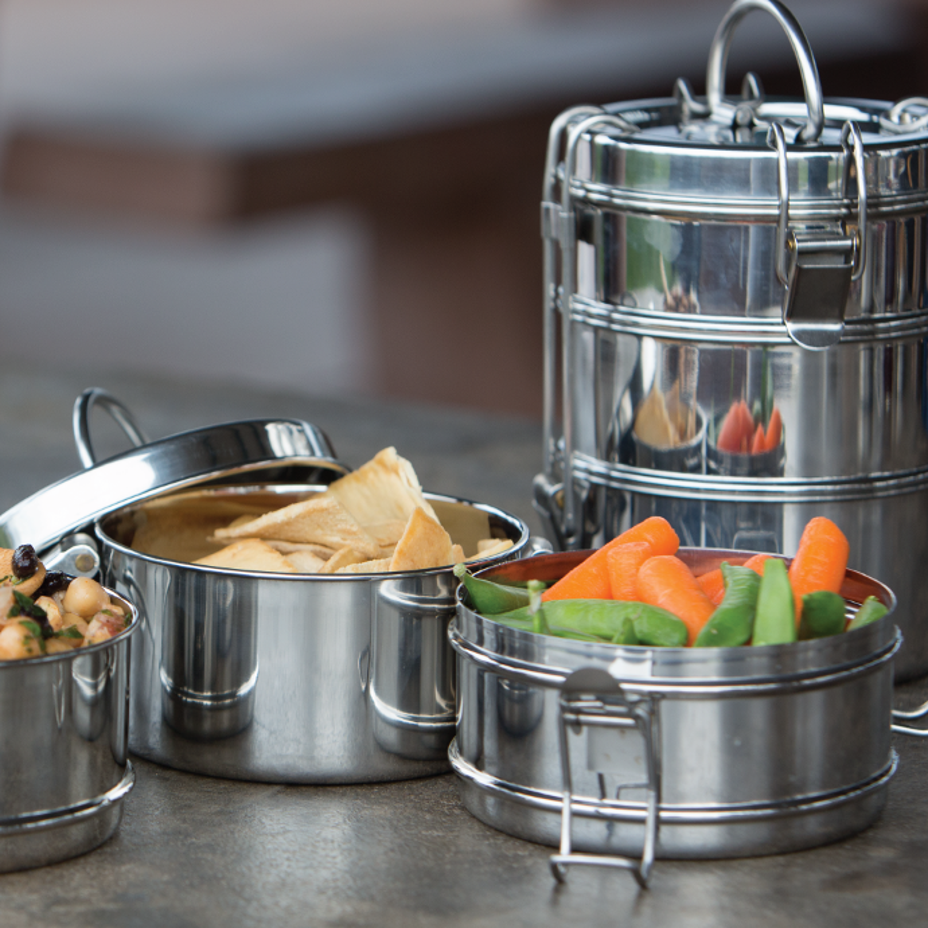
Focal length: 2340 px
distance from camera to the pita chip at column 308, row 526? Answer in a sentence. The estimated depth of the pita chip at column 308, row 526 from the camera is 0.776 m.
Depth to the round metal container at column 709, row 735, please. Answer in a sentence. Relative to the camera, the round metal container at column 709, row 735 sits at a depth of 0.675 m.
In terms of distance from the camera, does the snap pea at column 605, row 620 exceed the spot at column 862, row 320? No
Checking: how far is the baby carrot at column 599, row 564 from my camera right now? Answer in a sentence. The camera sees the baby carrot at column 599, row 564 at a depth of 0.733 m.
which of the spot at column 656, row 429 and the spot at column 611, row 764 does the camera see from farther away
Answer in a sentence. As for the spot at column 656, row 429 and the spot at column 611, row 764, the farther away is the spot at column 656, row 429.
